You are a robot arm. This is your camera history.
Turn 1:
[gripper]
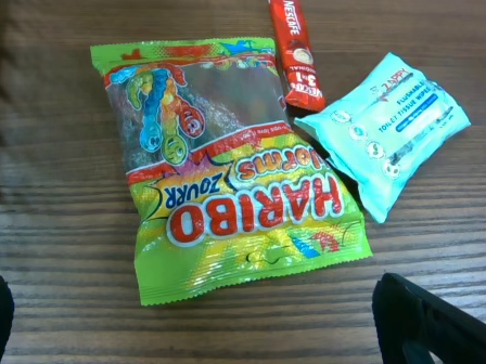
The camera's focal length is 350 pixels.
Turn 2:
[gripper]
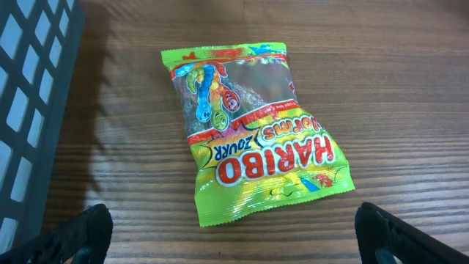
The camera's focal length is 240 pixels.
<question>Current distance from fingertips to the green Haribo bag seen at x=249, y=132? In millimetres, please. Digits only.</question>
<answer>113</answer>
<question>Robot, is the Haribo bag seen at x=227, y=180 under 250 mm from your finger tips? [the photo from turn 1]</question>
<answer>Yep.</answer>
